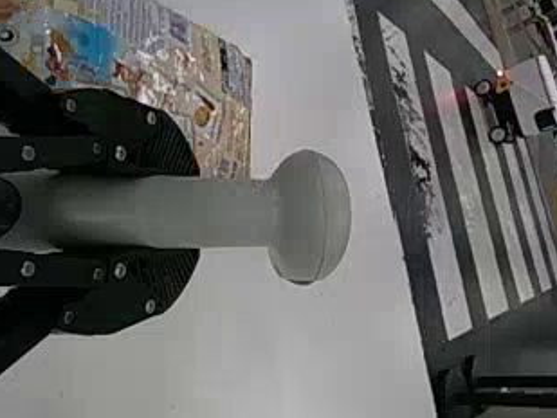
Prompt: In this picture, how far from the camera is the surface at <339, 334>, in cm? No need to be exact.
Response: Close to 43 cm.

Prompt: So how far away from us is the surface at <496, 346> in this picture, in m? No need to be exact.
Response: Around 2.70 m.

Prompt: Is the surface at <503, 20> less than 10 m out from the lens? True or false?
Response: True

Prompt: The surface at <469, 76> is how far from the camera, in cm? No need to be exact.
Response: About 406 cm.

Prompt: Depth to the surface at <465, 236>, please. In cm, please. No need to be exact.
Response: Looks like 279 cm.

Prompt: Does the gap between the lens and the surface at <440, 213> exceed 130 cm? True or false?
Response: True

